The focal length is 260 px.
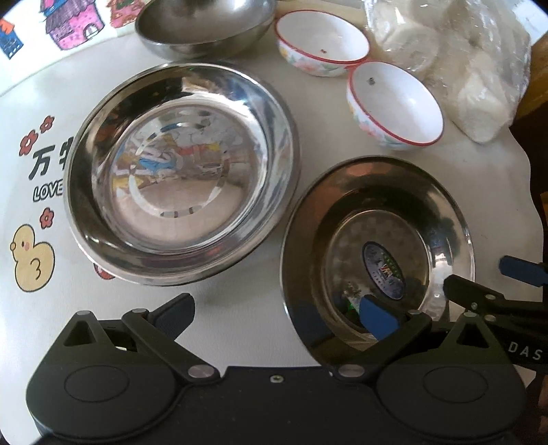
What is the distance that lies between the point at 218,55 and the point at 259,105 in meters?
0.065

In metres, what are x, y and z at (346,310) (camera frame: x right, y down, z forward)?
(0.048, 0.052, 0.166)

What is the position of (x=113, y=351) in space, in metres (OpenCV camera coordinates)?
(-0.048, 0.034, 0.059)

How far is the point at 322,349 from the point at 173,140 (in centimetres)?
17.4

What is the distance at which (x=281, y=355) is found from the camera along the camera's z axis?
158 mm

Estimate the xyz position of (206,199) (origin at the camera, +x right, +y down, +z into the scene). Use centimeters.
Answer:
(-4.6, -2.4, 16.3)

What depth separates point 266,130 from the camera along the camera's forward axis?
0.521ft

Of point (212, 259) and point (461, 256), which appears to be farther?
point (461, 256)

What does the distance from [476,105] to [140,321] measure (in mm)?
301

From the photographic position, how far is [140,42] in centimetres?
19.1

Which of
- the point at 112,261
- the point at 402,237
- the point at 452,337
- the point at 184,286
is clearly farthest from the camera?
the point at 402,237

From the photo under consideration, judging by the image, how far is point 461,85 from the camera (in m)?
0.171

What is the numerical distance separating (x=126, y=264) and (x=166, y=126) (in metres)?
0.105

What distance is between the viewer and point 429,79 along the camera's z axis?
0.205m

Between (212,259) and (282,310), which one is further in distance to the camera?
(282,310)

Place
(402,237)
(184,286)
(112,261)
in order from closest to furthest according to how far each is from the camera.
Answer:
1. (112,261)
2. (184,286)
3. (402,237)

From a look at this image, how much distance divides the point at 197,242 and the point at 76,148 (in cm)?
11.9

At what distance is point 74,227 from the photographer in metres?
0.125

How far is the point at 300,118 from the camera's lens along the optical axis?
0.191m

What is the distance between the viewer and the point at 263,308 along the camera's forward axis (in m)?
0.163

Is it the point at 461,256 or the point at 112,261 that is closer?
the point at 112,261

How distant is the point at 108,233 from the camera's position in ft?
0.452

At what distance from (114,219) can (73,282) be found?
2.64 inches
